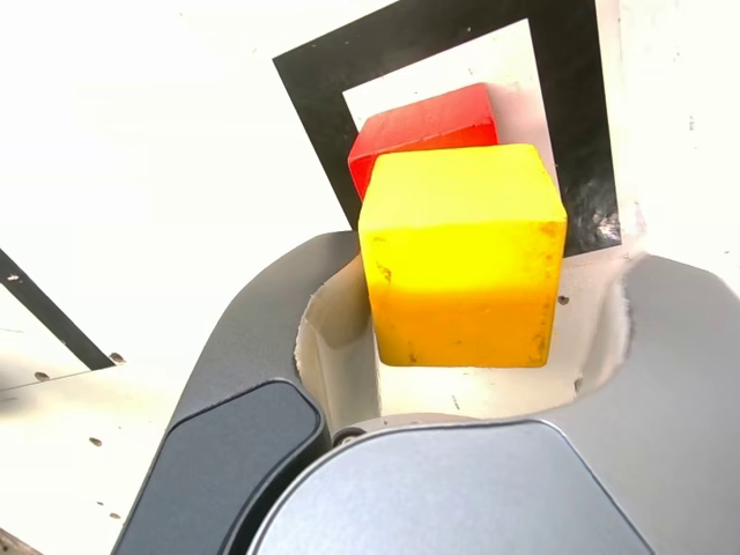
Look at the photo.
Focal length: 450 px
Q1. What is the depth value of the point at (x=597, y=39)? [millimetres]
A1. 134

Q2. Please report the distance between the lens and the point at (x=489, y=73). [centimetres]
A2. 14.3

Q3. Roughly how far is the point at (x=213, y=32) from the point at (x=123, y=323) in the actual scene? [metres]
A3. 0.159

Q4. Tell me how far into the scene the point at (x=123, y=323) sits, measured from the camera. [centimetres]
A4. 23.8

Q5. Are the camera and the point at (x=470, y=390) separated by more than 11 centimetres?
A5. Yep

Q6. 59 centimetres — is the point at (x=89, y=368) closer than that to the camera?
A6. Yep

